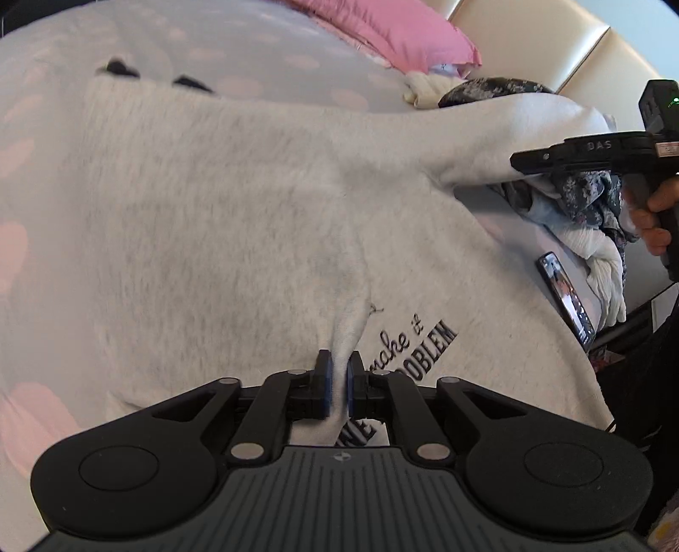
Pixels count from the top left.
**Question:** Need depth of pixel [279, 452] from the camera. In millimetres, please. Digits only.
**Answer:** 64

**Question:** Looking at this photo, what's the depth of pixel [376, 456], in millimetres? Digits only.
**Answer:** 61

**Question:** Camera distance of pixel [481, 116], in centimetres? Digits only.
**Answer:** 37.1

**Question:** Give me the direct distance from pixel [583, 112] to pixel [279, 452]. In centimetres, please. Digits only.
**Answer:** 62.3

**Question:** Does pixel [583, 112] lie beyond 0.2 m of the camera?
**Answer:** yes

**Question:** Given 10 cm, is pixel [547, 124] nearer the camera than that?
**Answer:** no

